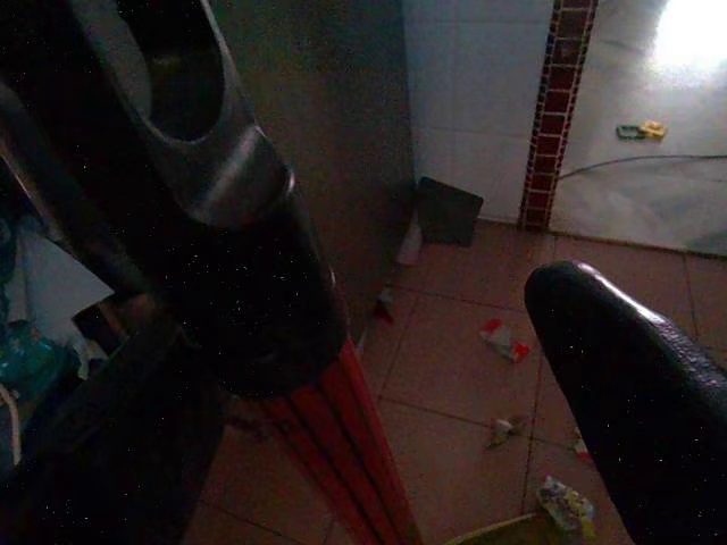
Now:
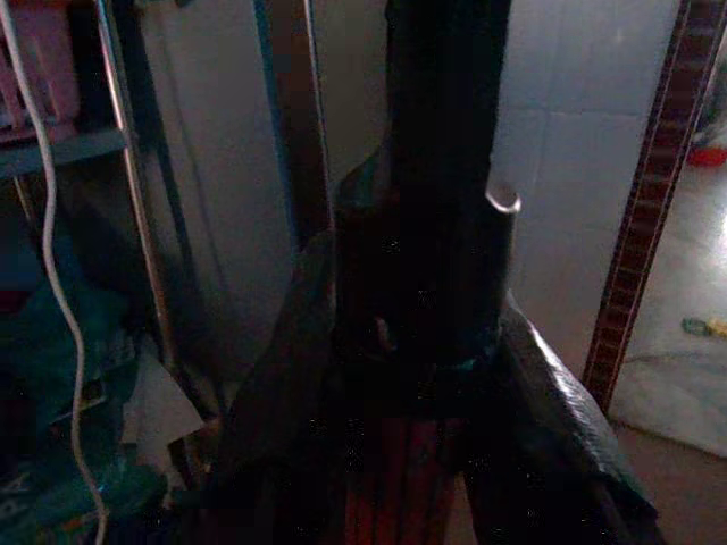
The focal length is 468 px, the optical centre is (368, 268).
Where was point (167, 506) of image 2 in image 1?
[85, 377]
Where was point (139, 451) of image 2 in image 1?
[31, 327]
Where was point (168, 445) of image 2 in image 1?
[72, 318]
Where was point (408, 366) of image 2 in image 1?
moved
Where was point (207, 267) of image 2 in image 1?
hidden
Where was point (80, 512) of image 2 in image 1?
out of view
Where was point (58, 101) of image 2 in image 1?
out of view
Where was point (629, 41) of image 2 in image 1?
out of view
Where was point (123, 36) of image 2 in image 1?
out of view
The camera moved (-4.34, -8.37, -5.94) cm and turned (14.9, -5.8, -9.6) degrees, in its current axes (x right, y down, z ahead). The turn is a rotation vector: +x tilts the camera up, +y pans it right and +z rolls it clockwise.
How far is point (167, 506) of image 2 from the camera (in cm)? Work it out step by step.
In image 1: (85, 377)
Lens distortion: small
Without the rotation = (85, 377) rotated by (-14.9, 5.8, 9.6) degrees = (101, 457)
Shift in x = 101 − 167 = -66 px
Pixels from centre = 101 − 368 = -267 px
Depth = (focal length × move right − pixels from centre × move ahead) / shift = (468 × (-4.34) − (-267) × (-5.94)) / (-66) = (-2031.12 − 1585.98) / (-66) = -3617.1 / (-66) = 54.8 cm
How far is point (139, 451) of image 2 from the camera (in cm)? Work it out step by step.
In image 1: (31, 327)
Lens distortion: small
Without the rotation = (31, 327) rotated by (-14.9, 5.8, 9.6) degrees = (69, 394)
Shift in x = 69 − 139 = -70 px
Pixels from centre = 69 − 368 = -299 px
Depth = (focal length × move right − pixels from centre × move ahead) / shift = (468 × (-4.34) − (-299) × (-5.94)) / (-70) = (-2031.12 − 1776.06) / (-70) = -3807.18 / (-70) = 54.4 cm
